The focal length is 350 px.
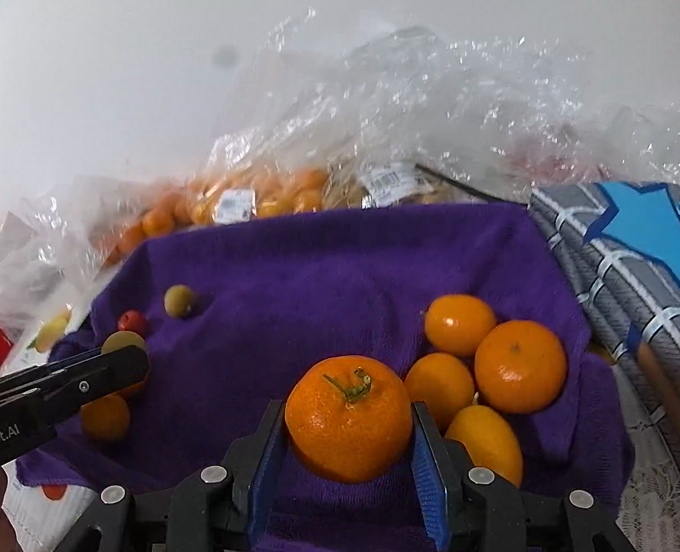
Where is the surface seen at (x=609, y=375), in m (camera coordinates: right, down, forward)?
(0.109, 0.036, 0.103)

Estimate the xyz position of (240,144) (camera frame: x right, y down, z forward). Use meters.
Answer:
(-0.113, -0.152, 0.362)

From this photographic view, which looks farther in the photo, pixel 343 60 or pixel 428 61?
pixel 343 60

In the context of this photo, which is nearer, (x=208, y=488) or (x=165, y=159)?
(x=208, y=488)

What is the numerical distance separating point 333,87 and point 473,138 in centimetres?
15.4

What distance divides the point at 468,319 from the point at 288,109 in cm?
30.5

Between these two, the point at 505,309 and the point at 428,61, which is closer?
the point at 505,309

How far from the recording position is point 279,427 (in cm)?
9.6

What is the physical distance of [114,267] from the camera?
0.350 meters

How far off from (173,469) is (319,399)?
11.0 cm

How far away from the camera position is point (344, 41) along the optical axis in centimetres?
30.9

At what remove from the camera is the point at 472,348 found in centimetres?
14.8

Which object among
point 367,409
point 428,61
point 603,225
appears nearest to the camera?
point 367,409

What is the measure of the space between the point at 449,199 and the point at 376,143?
9.4cm

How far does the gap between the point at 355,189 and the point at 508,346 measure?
19.7cm

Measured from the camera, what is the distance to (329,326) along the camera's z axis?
20.2 centimetres

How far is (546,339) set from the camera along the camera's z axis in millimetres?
122

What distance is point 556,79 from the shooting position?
0.268 m

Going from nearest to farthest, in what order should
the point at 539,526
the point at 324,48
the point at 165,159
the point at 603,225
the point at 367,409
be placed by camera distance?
the point at 539,526 < the point at 367,409 < the point at 603,225 < the point at 324,48 < the point at 165,159

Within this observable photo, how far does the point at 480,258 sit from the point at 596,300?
0.077 meters

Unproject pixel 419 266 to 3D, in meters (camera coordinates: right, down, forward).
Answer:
(0.053, -0.007, 0.224)

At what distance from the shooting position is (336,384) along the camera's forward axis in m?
0.101

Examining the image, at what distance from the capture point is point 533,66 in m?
0.270
